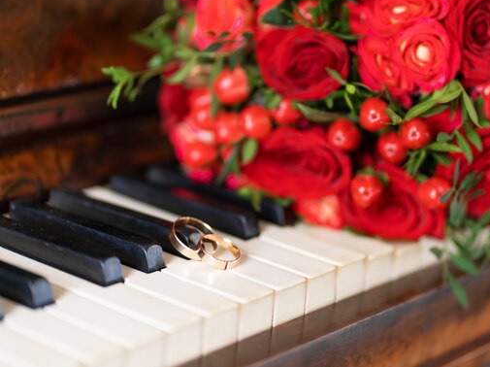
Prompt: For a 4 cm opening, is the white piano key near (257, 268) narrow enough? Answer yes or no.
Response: yes

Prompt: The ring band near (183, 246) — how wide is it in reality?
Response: 2.1 cm

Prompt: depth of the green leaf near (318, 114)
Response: 74.0 cm

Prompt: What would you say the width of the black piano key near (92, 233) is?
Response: 1.0 cm

